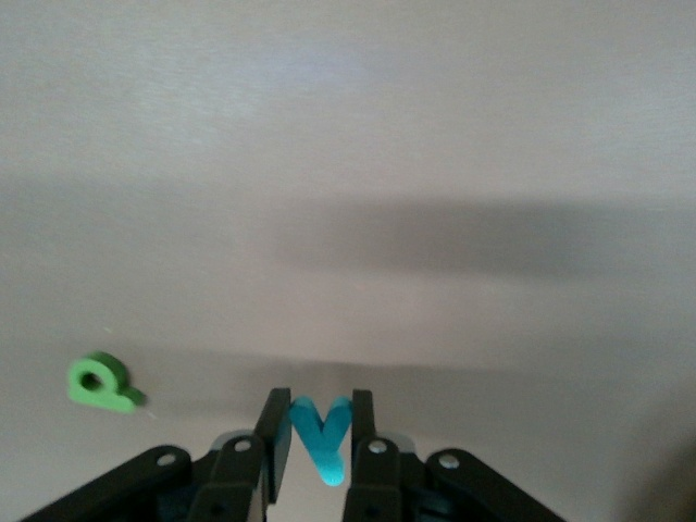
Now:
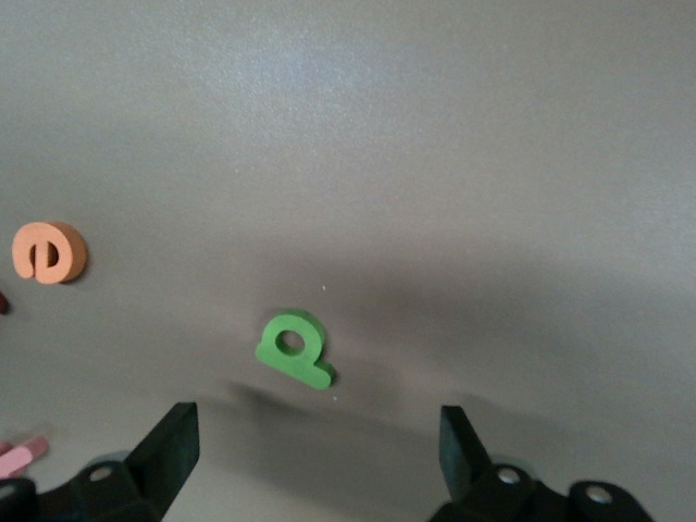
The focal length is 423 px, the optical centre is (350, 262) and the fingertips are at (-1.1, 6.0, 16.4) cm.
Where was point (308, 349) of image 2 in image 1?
[106, 383]
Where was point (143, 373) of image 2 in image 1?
out of view
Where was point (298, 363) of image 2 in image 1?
[103, 395]
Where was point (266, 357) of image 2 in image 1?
[77, 397]
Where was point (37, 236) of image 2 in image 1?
out of view
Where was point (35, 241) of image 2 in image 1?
out of view
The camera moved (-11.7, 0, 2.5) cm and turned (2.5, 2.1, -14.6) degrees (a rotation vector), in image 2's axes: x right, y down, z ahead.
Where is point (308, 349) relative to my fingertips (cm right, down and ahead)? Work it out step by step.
Same point in image 1: (106, 383)
Lens distortion: small
With the camera's turn undone = (106, 383) rotated by (-2.5, -2.1, 14.6) degrees = (56, 336)
Disparity in x = 56 - 308 = -252 px
Pixels from centre = 56 - 350 = -294 px
Depth = (focal length * move right - pixels from centre * move ahead) / disparity = (423 * (-11.7) - (-294) * 2.5) / (-252) = (-4949.1 - (-735)) / (-252) = -4214.1 / (-252) = 16.7 cm
Right of the camera = (x - centre x) * depth / focal length = (308 - 350) * 16.7 / 423 = -1.7 cm
Down from the camera = (y - centre y) * depth / focal length = (349 - 262) * 16.7 / 423 = 3.4 cm
From the fingertips = (right, down, depth) - fingertips = (-1.7, 3.4, 16.7) - (-1.1, 6.0, 16.4) = (-0.6, -2.6, 0.3) cm
Is that point where the fingertips would close? no
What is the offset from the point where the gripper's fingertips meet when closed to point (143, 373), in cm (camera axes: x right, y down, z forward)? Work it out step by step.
Same point in image 1: out of view, so can't triangulate
Estimated depth: about 18.1 cm
Right of the camera: about -9.0 cm
Down from the camera: about 4.8 cm
From the fingertips = (right, down, depth) - fingertips = (-9.0, 4.8, 18.1) - (-1.1, 6.0, 16.4) = (-7.9, -1.2, 1.7) cm
Is that point where the fingertips would close? no
